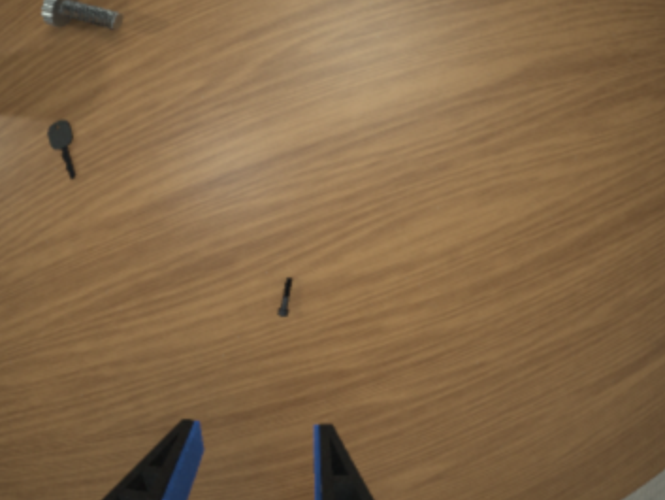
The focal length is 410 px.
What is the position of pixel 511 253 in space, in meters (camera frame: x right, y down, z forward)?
(0.164, 0.004, 0.355)

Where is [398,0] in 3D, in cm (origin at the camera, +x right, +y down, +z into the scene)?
(5.9, -21.2, 30.7)

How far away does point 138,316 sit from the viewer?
339 mm

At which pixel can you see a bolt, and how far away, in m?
(285, 299), 0.338 m

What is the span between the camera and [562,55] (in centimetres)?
32.5

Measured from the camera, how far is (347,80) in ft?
1.040

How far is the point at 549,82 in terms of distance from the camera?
0.329 m

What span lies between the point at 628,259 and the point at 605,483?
332 mm

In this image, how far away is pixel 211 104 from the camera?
312mm

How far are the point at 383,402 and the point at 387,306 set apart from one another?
3.81 inches

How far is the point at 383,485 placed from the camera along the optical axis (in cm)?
39.2

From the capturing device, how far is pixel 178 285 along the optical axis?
1.104 ft

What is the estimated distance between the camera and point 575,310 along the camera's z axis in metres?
0.372

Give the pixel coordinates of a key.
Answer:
(63,142)

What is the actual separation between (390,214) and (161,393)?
269 mm
